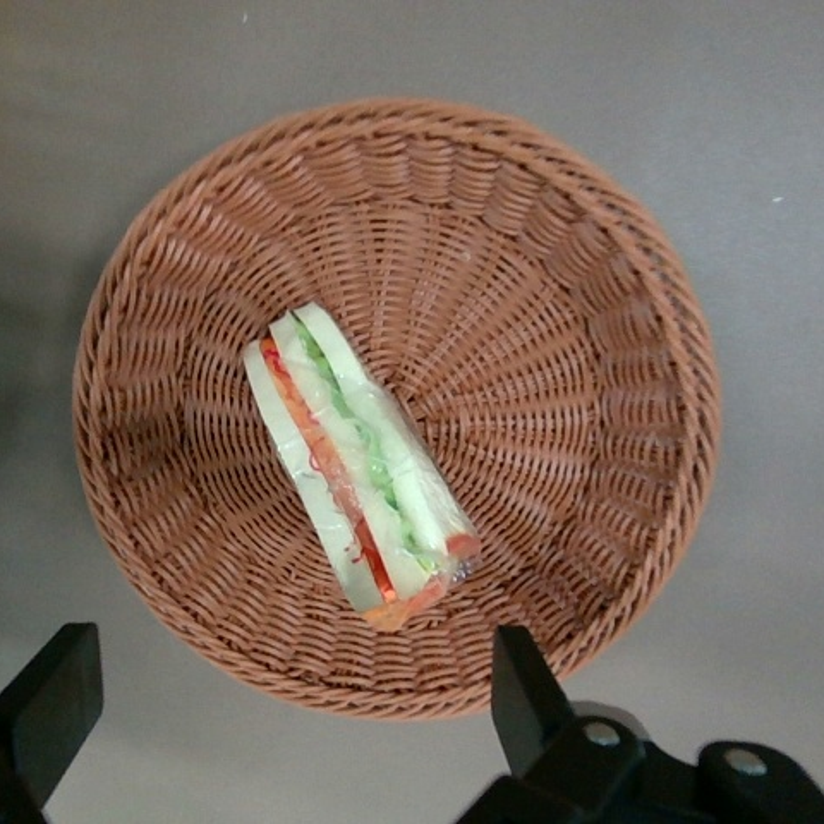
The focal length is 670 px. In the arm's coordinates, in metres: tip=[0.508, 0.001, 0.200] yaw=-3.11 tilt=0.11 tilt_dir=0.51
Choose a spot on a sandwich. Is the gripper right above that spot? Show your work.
Sandwich: pixel (357, 486)
Spot straight below the gripper: (343, 503)
Offset right in the picture ≈ 0.005 m
Offset up in the picture ≈ 0.005 m
Picture right, in the arm's axes = (cos(yaw), sin(yaw)) = (cos(-3.11), sin(-3.11)) = (-1.000, -0.032)
Picture up, in the arm's axes = (-sin(yaw), cos(yaw)) = (0.032, -1.000)
Move = offset right × picture right + offset up × picture up = 0.005 × (-1.000, -0.032) + 0.005 × (0.032, -1.000) = (-0.005, -0.005) m
Target = tip + move = (0.508, 0.001) + (-0.005, -0.005) = (0.503, -0.004) m
Distance to move = √((-0.005)² + (-0.005)²) = 0.007 m
Lined up (within 0.02 m)? 0.007 < 0.02, so yes
